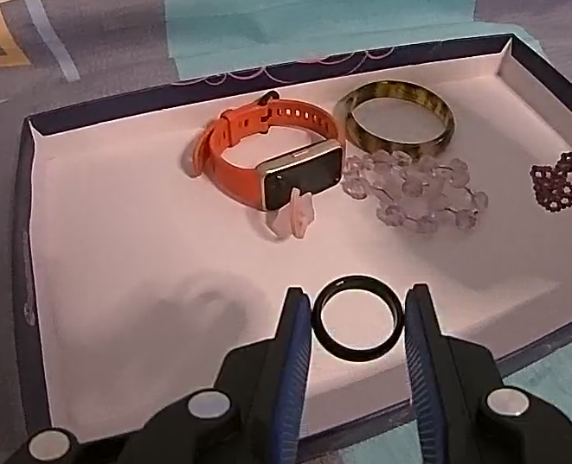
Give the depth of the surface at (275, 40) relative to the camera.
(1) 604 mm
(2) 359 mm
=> (2)
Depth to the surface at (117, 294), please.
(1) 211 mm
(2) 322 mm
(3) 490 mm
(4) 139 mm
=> (1)
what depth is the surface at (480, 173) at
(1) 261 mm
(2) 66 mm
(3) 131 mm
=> (1)
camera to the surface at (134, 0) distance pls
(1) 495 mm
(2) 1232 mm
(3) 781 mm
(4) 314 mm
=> (4)
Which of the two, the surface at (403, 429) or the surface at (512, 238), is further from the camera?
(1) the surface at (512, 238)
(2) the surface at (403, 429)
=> (1)
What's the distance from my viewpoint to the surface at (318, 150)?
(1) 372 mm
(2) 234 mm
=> (2)
